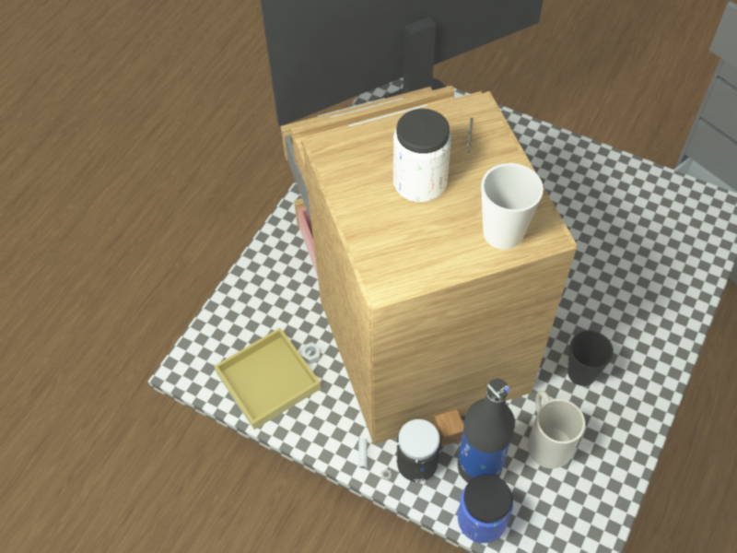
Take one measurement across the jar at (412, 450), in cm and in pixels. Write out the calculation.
Physical span ~ 6.8 cm
Edge pixels: (397, 450), (439, 450)
Span in pixels = 439 - 397 = 42 px
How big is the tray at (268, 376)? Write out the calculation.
Physical span ~ 14.6 cm
Edge pixels: (233, 398), (300, 357)
Span in pixels = sqrt((300 - 233)**2 + (398 - 357)**2) = 79 px
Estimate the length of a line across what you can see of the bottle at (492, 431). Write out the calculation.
Physical span ~ 7.3 cm
Edge pixels: (463, 426), (511, 435)
Span in pixels = sqrt((511 - 463)**2 + (435 - 426)**2) = 49 px
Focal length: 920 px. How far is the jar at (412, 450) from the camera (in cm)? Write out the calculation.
Distance from the camera = focal length * physical span / span in pixels = 920 * 6.8 / 42 = 149.0 cm
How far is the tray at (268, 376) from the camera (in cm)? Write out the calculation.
Distance from the camera = focal length * physical span / span in pixels = 920 * 14.6 / 79 = 170.0 cm
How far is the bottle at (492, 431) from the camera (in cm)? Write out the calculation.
Distance from the camera = focal length * physical span / span in pixels = 920 * 7.3 / 49 = 137.1 cm
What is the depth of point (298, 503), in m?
2.391
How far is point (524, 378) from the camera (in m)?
1.560
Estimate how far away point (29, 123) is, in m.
3.120
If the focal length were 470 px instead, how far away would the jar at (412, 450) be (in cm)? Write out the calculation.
Distance from the camera = focal length * physical span / span in pixels = 470 * 6.8 / 42 = 76.1 cm
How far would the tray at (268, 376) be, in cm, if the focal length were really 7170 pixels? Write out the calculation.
Distance from the camera = focal length * physical span / span in pixels = 7170 * 14.6 / 79 = 1325.1 cm
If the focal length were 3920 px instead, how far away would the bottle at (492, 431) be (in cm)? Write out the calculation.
Distance from the camera = focal length * physical span / span in pixels = 3920 * 7.3 / 49 = 584.0 cm
